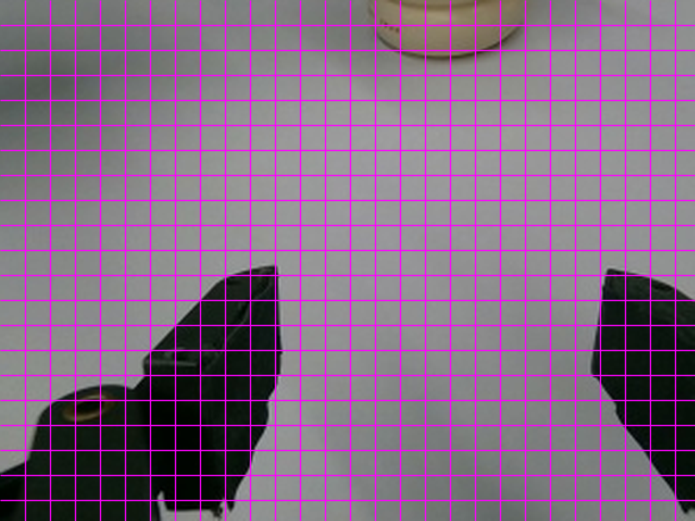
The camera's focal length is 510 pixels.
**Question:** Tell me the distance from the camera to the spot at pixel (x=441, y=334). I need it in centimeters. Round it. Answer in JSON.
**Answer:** {"value_cm": 20}

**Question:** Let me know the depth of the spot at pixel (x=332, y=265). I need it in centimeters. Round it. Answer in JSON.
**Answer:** {"value_cm": 23}

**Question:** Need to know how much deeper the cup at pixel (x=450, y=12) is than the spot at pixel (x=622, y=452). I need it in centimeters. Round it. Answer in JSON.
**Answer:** {"value_cm": 13}

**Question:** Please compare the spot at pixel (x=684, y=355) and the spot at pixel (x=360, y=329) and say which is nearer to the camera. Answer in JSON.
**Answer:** {"value": "spot at pixel (x=684, y=355)"}

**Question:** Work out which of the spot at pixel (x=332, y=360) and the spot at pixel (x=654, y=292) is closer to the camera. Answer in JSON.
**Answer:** {"value": "spot at pixel (x=654, y=292)"}

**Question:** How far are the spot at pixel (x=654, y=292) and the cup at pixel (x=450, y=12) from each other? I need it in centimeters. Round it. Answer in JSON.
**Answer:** {"value_cm": 25}

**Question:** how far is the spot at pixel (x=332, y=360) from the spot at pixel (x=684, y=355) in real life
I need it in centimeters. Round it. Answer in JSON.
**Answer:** {"value_cm": 14}

